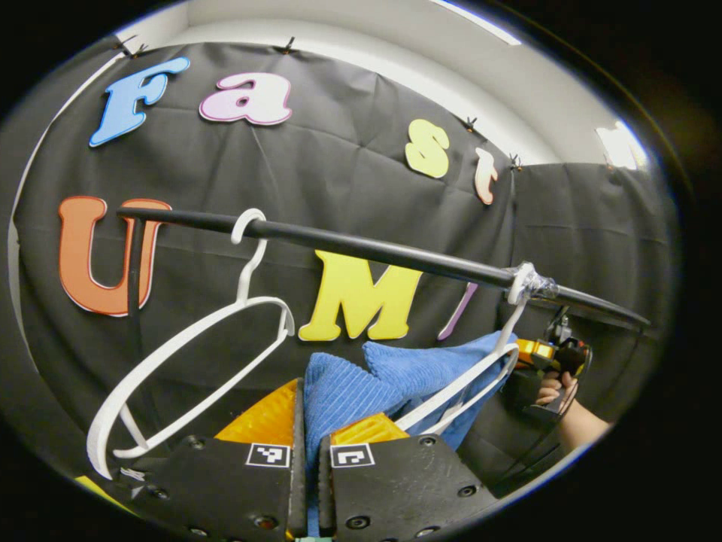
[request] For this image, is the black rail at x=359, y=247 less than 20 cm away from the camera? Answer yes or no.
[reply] Yes.
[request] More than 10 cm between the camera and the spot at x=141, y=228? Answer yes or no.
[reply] Yes.
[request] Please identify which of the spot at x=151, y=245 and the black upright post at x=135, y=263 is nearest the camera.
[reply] The black upright post at x=135, y=263.
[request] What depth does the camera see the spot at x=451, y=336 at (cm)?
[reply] 80.3 cm.
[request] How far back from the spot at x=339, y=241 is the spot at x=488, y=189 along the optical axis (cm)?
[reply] 60.6 cm.
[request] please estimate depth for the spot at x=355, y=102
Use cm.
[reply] 47.9 cm.
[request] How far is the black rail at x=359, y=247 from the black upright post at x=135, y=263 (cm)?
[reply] 25.1 cm.
